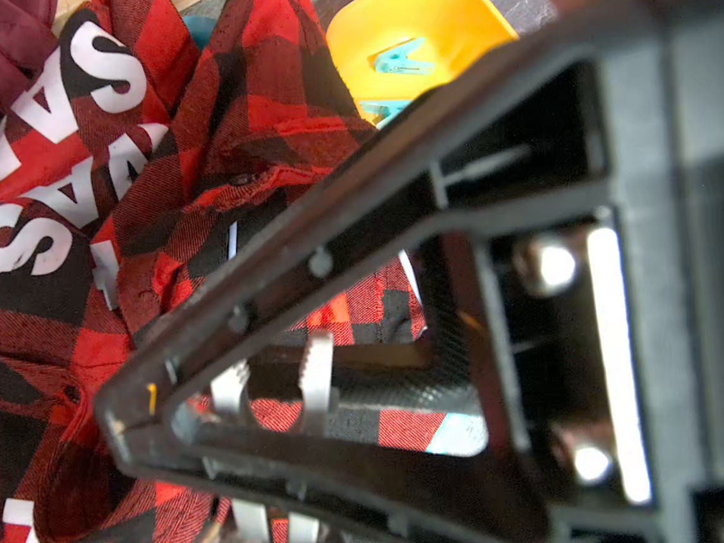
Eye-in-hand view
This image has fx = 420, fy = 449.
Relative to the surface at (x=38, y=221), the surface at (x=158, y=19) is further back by 3.9 cm.
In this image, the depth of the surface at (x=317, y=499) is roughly 6.3 cm.
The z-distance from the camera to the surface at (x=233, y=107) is 20.8 cm.
